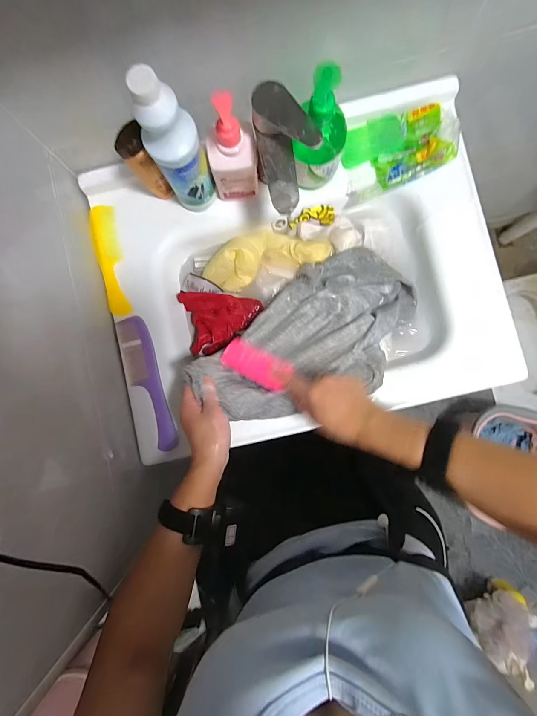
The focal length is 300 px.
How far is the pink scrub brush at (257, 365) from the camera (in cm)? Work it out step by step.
Edge pixels: (225, 348), (288, 383)
True span across the view ≈ 10.6 cm
Span in the image = sqrt((288 - 225)^2 + (383 - 348)^2) = 72 px
Distance = focal length * true span / span in the image = 300 * 10.6 / 72 = 44.2 cm
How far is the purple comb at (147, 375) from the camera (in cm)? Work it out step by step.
Edge pixels: (127, 317), (165, 452)
True span across the view ≈ 22.1 cm
Span in the image = sqrt((165 - 127)^2 + (452 - 317)^2) = 140 px
Distance = focal length * true span / span in the image = 300 * 22.1 / 140 = 47.4 cm
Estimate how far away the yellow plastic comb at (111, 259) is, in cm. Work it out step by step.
Edge pixels: (99, 205), (120, 317)
True span across the view ≈ 18.2 cm
Span in the image = sqrt((120 - 99)^2 + (317 - 205)^2) = 114 px
Distance = focal length * true span / span in the image = 300 * 18.2 / 114 = 47.9 cm
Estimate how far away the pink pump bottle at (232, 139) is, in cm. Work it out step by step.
Edge pixels: (221, 91), (239, 199)
True span across the view ≈ 14.8 cm
Span in the image = sqrt((239 - 221)^2 + (199 - 91)^2) = 109 px
Distance = focal length * true span / span in the image = 300 * 14.8 / 109 = 40.7 cm
